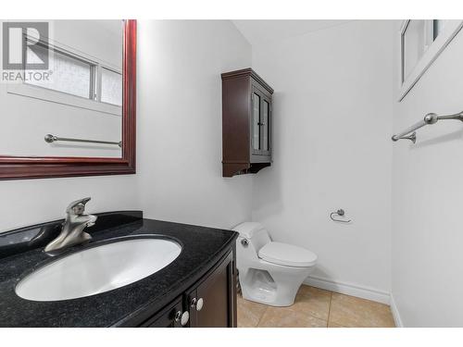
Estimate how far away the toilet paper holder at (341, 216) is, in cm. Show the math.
Edge pixels: (329, 217), (351, 220)
Actual size ≈ 19.4 cm
Size in the image = √((351 − 329)² + (220 − 217)²) = 22 px
Focal length ≈ 230 px
Depth = focal length × actual size ÷ size in the image = 230 × 19.4 ÷ 22 = 202.8 cm
